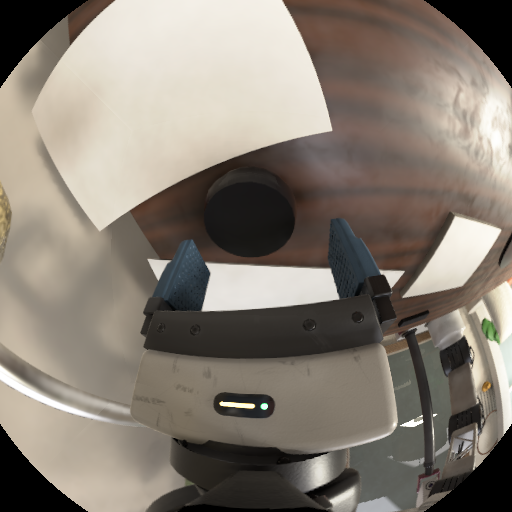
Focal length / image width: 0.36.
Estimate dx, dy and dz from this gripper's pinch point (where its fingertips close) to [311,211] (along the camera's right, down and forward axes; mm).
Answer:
(43, -33, 20)

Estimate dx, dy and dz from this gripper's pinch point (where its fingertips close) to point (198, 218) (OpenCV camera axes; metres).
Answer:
(-0.057, -0.029, 0.029)

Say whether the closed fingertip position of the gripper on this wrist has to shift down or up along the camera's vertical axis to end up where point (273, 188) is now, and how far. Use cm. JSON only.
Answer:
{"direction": "up", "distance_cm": 3.7}

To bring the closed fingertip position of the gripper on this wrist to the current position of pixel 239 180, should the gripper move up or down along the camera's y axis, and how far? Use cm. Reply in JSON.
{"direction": "up", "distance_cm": 4.3}

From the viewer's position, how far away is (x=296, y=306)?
0.065 meters

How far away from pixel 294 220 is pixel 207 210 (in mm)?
61

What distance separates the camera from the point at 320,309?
0.062m

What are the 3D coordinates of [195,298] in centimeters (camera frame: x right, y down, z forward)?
(-4.1, 2.9, 11.9)

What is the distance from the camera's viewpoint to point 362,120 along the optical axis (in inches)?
3.63

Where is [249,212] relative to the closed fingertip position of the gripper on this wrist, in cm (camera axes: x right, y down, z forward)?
(-0.9, -2.5, -0.8)

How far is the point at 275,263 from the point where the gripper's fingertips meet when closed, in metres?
0.070

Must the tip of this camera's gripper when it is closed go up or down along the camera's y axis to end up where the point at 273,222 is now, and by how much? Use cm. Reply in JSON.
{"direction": "up", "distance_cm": 1.9}

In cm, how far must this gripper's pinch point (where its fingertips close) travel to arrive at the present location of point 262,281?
9.1

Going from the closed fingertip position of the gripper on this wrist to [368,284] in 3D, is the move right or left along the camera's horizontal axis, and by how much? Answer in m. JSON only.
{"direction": "right", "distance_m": 0.044}

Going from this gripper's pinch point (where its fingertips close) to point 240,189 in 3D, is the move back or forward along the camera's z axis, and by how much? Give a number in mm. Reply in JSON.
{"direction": "back", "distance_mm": 20}

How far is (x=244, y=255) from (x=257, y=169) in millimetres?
69

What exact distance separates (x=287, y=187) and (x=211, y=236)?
6.7 centimetres

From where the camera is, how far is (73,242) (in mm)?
210

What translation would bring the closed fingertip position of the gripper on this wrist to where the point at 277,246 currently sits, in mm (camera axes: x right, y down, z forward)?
(12, -3, 13)

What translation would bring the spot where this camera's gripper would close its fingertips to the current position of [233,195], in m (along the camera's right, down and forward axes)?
(-0.020, -0.034, -0.017)
